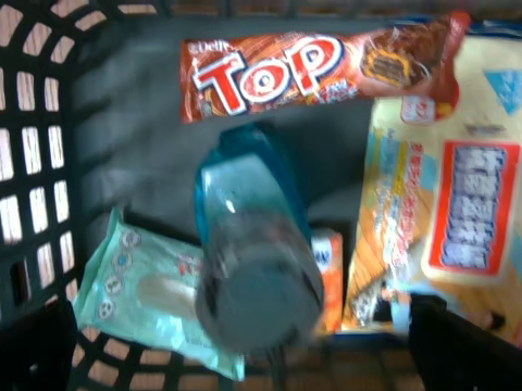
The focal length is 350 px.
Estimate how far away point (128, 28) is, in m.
0.226
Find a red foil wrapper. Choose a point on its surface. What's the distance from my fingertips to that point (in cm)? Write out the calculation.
Where the fingertips would meet: pixel (237, 320), depth ≈ 9.5 cm
Red foil wrapper: pixel (263, 72), depth ≈ 22.2 cm
Forward = object depth - fingertip depth = 22.2 - 9.5 = 12.7 cm
Right of the fingertips ≈ 1.5 cm
Down from the fingertips ≈ -11.2 cm
Straight-line distance = sqrt(forward^2 + right^2 + down^2) = sqrt(12.7^2 + 1.5^2 + (-11.2)^2) = 17.0 cm
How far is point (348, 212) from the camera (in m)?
0.256
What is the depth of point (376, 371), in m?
0.249
